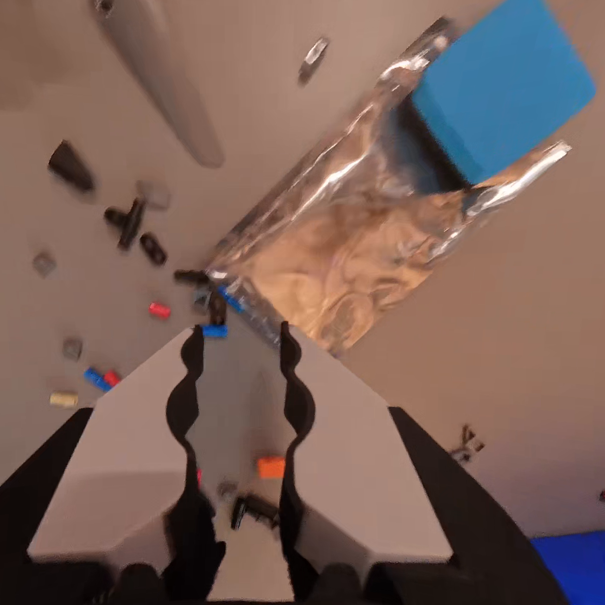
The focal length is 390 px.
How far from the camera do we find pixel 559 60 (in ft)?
0.594

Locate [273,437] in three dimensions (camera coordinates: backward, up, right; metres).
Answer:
(-0.190, -0.071, -0.015)

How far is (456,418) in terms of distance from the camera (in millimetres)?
203

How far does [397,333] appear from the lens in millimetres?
199

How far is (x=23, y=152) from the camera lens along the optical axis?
176 millimetres

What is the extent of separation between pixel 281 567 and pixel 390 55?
253 mm

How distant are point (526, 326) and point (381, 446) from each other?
0.509 feet

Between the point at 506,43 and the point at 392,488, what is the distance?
17.7 centimetres

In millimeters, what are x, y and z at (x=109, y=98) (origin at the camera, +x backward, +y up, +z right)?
(-182, 90, -88)

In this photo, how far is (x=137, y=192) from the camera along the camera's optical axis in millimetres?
183

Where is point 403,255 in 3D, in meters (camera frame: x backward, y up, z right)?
(-0.197, 0.019, 0.045)

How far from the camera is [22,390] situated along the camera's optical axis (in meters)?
0.173

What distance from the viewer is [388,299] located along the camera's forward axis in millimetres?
197

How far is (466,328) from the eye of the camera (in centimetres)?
20.4

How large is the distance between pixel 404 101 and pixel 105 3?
134mm

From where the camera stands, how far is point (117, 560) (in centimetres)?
5.3

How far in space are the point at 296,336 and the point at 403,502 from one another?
0.063 metres
